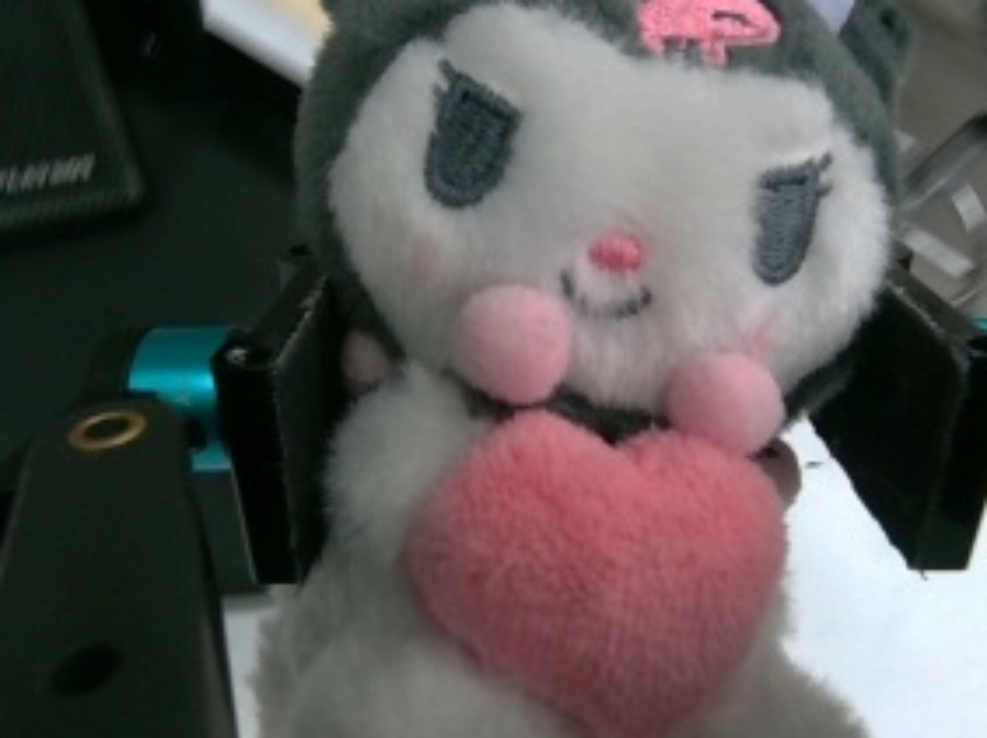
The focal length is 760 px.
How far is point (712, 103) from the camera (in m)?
0.072
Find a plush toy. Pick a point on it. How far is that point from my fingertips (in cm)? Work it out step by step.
Where the fingertips would meet: at (584, 365), depth ≈ 11.2 cm
Plush toy: at (600, 138), depth ≈ 7.1 cm
Forward = object depth − fingertip depth = 7.1 − 11.2 = -4.1 cm
Right of the fingertips ≈ -0.2 cm
Down from the fingertips ≈ -2.4 cm
Straight-line distance = √(forward² + right² + down²) = √((-4.1)² + (-0.2)² + (-2.4)²) = 4.8 cm
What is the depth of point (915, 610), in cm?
24.9
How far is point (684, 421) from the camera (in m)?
0.072
